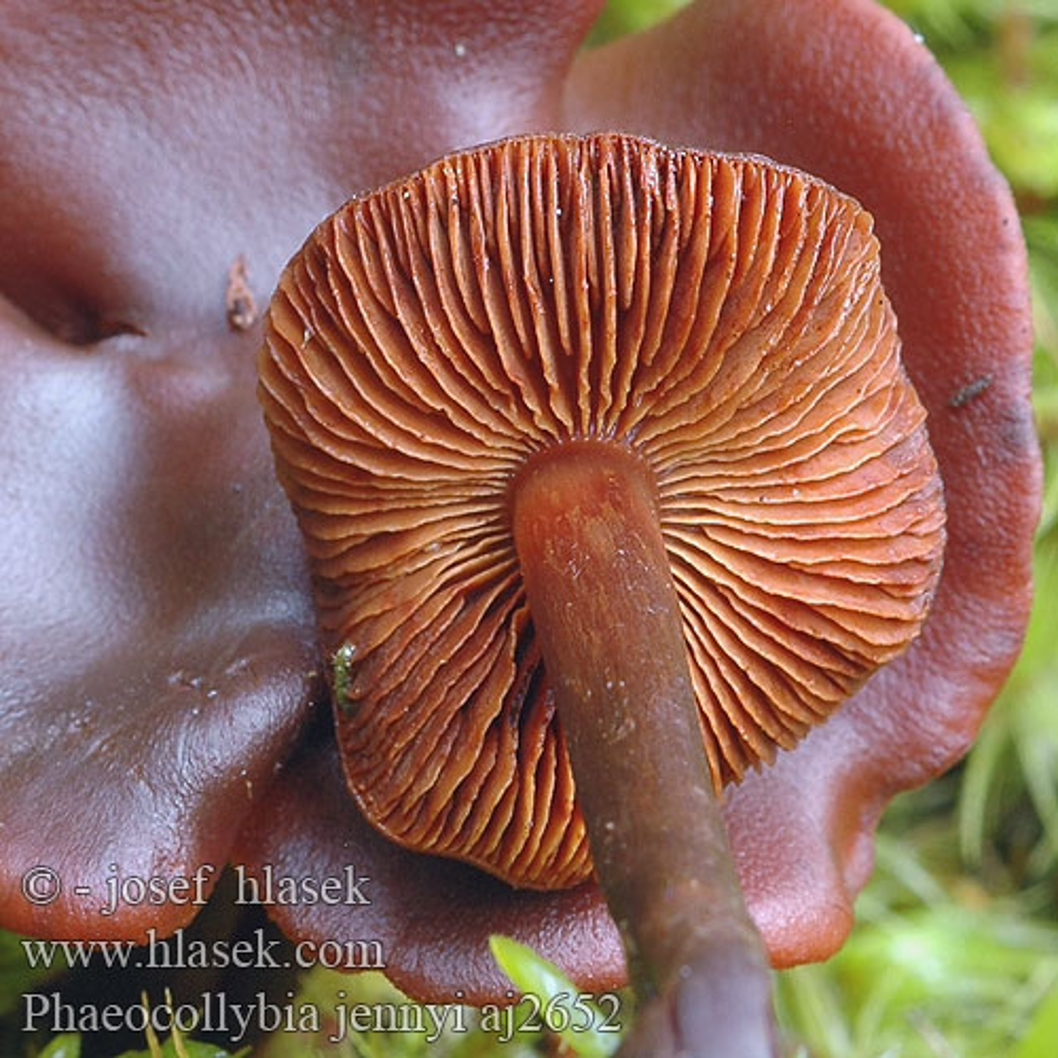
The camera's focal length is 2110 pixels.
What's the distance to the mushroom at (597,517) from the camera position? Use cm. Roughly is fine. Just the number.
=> 8
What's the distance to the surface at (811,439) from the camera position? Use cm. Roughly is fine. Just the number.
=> 8
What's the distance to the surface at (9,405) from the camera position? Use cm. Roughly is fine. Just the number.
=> 9
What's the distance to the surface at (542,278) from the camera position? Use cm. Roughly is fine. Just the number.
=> 7
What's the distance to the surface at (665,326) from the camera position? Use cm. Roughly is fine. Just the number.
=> 7
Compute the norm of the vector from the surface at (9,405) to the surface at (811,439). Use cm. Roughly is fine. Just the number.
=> 3
